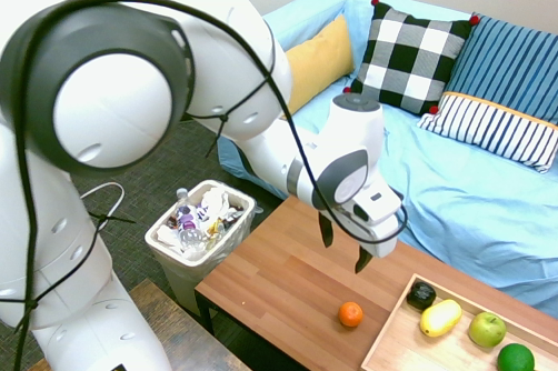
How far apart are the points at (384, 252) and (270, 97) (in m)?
0.413
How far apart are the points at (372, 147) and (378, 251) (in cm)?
18.2
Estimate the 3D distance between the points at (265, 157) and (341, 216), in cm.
21.1
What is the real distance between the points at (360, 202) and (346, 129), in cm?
13.6
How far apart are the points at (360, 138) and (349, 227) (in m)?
0.202
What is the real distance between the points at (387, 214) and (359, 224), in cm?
6.6
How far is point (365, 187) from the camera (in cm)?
70.5
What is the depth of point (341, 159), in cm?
61.1
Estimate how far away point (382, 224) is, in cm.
71.3
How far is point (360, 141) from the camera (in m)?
0.633
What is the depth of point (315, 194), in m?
0.615
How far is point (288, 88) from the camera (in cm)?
44.1
